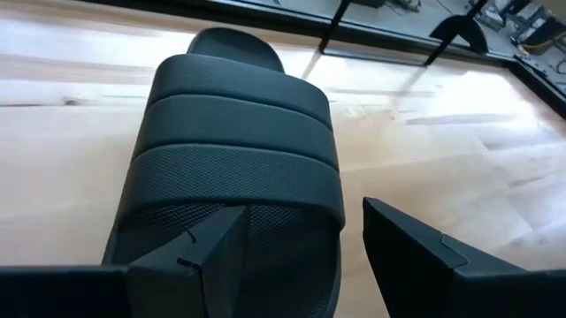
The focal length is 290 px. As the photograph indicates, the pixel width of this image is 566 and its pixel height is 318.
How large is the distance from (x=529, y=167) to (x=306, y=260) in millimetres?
422

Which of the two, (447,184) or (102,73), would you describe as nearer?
(102,73)

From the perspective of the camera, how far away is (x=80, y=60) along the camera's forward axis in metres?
0.200

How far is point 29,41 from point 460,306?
273 mm

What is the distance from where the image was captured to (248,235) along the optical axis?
100 millimetres

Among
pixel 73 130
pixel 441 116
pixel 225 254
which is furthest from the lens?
pixel 441 116

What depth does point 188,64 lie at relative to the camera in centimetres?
13.4

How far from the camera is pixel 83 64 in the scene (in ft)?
0.653

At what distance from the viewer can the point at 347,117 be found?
0.933ft

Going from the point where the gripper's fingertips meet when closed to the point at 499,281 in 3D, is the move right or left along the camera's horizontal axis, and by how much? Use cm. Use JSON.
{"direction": "right", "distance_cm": 2.5}

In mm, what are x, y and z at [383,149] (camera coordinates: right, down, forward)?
(95, -11, 275)

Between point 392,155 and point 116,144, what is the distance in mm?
230

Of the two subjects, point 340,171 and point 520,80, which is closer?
point 340,171

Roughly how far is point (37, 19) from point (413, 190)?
1.070 feet

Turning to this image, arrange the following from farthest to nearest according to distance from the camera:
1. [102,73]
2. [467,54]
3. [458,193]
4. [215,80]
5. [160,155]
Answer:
[467,54] → [458,193] → [102,73] → [215,80] → [160,155]

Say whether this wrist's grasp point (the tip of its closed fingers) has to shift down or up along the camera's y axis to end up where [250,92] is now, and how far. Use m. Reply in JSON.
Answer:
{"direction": "up", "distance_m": 0.052}

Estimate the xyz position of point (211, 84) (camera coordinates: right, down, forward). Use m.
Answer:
(-0.034, -0.036, 0.132)

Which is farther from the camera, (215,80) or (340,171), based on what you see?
(340,171)

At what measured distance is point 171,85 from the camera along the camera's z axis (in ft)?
0.419

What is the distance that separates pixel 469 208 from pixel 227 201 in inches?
10.20

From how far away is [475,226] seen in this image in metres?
0.257

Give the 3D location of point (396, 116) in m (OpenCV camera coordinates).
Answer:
(0.128, -0.052, 0.327)

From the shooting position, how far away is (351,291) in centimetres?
17.1

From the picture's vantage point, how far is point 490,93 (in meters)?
0.522

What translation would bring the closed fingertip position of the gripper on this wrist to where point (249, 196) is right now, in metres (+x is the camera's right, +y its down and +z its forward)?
(-0.023, -0.006, -0.001)

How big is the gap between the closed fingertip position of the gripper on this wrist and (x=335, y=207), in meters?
0.018

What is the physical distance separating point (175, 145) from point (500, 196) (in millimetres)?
342
